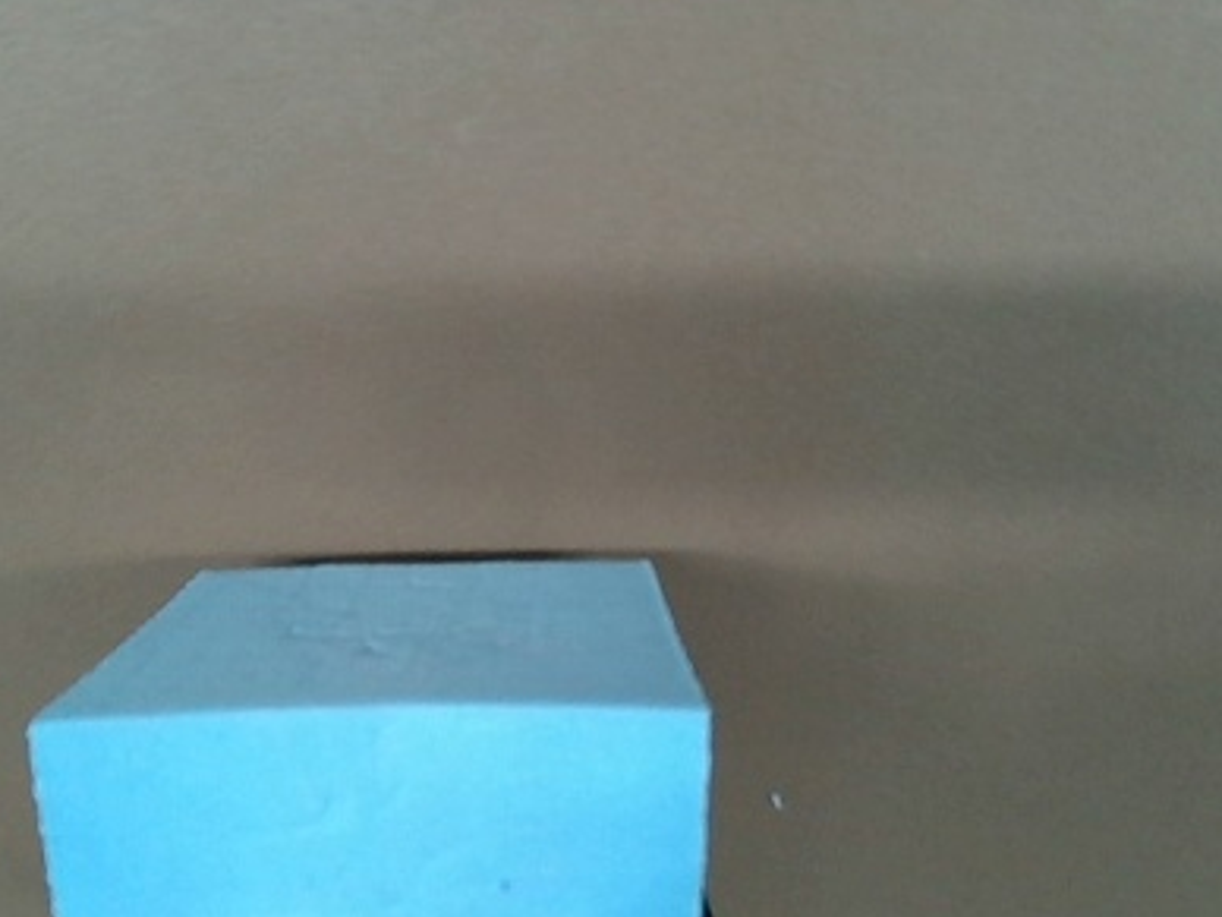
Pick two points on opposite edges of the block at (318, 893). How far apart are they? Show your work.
Physical span ≈ 5.9 cm
Endpoints: (51, 893), (700, 893)
Span in the image = 700 - 51 = 649 px
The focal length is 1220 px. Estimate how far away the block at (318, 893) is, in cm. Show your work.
Depth = focal length × physical span / span in the image = 1220 × 5.9 / 649 = 11.1 cm
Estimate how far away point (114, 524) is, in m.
0.182
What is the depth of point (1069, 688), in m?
0.183
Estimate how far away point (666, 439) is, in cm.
17.5
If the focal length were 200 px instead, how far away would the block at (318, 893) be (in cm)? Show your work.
Depth = focal length × physical span / span in the image = 200 × 5.9 / 649 = 1.8 cm
